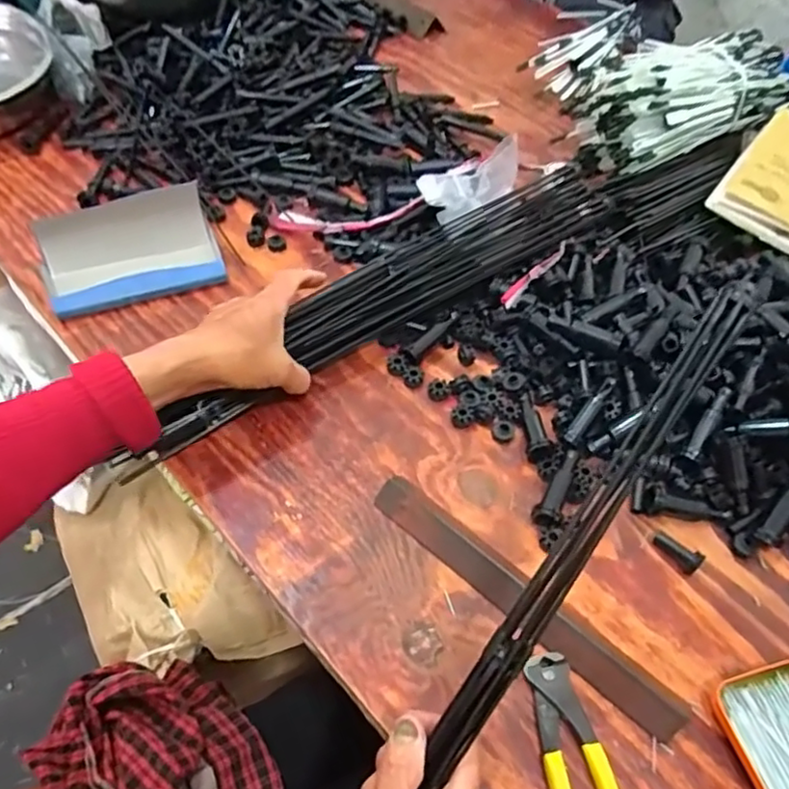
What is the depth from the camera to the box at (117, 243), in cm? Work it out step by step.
Edge pixels: (42, 272), (213, 232)
Physical span parallel to the image plane ≈ 16.9 cm
Span in pixels = √((213 − 42)² + (272 − 232)²) = 176 px
Focal length ≈ 630 px
Depth = focal length × physical span / span in pixels = 630 × 16.9 / 176 = 60.5 cm
